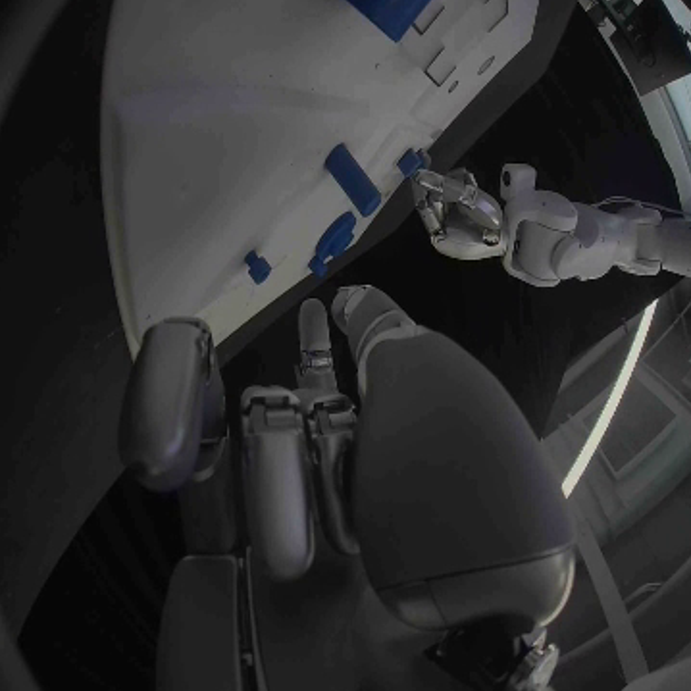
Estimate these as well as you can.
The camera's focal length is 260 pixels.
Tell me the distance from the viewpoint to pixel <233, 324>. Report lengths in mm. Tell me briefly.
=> Looking through the camera, pixel <233, 324> is about 253 millimetres away.
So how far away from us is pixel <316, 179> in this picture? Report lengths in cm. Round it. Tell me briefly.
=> Along the camera's viewing axis, pixel <316, 179> is 15 centimetres out.
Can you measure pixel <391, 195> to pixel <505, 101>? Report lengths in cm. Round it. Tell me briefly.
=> The Euclidean distance from pixel <391, 195> to pixel <505, 101> measures 36 centimetres.
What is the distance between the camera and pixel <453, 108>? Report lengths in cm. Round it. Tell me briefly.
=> In this image, the depth of pixel <453, 108> is roughly 25 centimetres.
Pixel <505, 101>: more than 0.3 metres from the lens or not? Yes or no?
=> yes
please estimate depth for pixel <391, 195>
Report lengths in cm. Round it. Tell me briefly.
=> Pixel <391, 195> appears at a camera distance of 39 centimetres.
